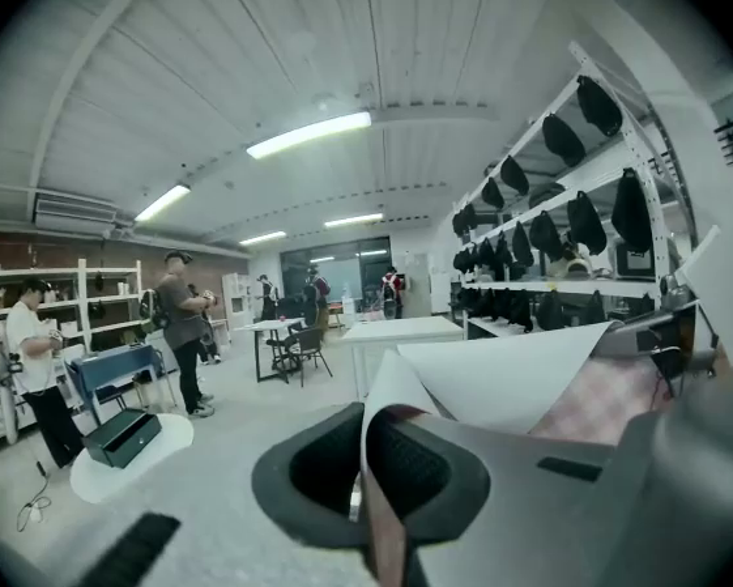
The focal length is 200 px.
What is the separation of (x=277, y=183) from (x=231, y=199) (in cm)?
91.7

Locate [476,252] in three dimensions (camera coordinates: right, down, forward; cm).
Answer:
(99.1, -37.6, 165.5)

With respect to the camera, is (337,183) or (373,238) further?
(373,238)

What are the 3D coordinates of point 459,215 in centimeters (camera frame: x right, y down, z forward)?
(95.5, -81.9, 188.4)

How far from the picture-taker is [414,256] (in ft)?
16.299

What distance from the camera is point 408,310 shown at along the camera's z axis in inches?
195.38

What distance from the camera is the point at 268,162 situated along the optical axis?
2.203 meters

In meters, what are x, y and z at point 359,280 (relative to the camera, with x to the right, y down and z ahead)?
(-0.174, -0.353, 5.272)

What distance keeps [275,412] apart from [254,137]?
2878mm

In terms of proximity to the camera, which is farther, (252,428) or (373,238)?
(373,238)

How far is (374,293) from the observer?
17.349 ft

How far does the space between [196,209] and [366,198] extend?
3.178m

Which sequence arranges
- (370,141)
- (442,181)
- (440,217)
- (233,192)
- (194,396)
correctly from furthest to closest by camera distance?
(440,217) > (442,181) > (233,192) > (370,141) > (194,396)

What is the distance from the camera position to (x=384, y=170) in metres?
2.838

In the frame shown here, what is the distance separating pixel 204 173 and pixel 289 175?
118.1 centimetres

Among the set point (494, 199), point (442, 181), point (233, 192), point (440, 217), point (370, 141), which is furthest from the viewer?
point (440, 217)

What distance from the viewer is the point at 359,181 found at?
10.156ft

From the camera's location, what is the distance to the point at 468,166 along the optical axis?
2.709 m

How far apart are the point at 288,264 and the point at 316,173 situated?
311.0 cm

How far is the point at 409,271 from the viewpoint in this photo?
4.967m

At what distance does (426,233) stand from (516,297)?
4335 millimetres

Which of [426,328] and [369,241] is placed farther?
[369,241]

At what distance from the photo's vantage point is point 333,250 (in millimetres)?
5232
